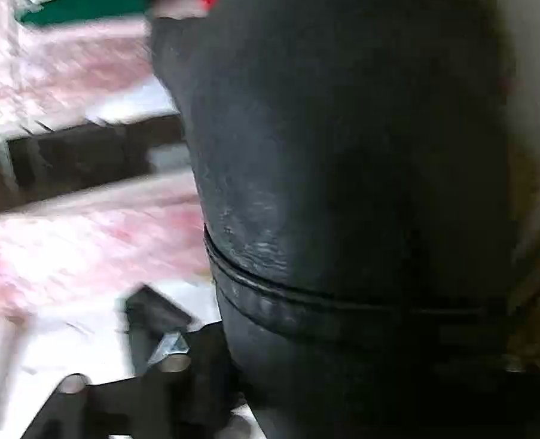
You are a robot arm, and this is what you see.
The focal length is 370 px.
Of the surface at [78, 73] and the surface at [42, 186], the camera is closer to the surface at [78, 73].
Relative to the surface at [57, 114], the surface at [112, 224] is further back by 0.27 meters.
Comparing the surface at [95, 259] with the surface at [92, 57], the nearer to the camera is the surface at [92, 57].
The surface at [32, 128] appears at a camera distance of 1.65 meters.
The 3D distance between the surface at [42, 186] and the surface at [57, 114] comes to 1.34 meters.
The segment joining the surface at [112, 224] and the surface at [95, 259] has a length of 0.27 meters.
